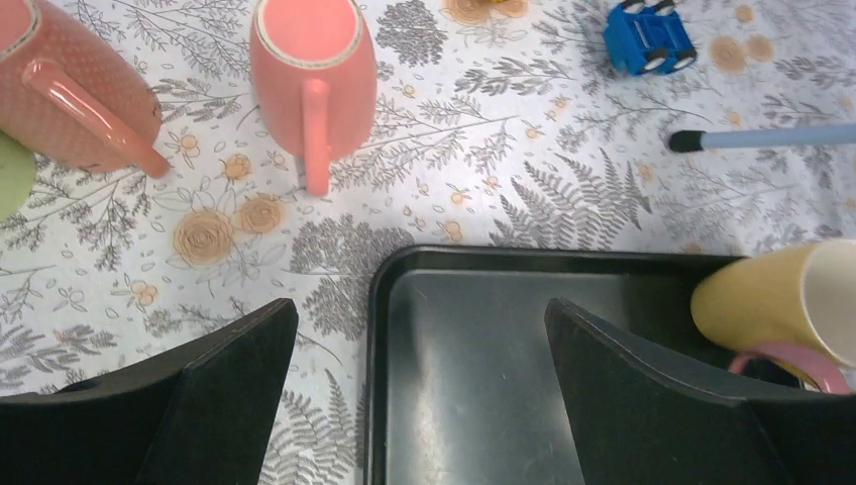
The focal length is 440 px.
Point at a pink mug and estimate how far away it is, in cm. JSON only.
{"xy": [79, 101], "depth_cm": 22.4}
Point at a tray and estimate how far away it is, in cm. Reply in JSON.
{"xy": [467, 426], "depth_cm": 31.0}
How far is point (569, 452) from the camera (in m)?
0.320
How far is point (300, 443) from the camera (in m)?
0.289
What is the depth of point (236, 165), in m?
0.314
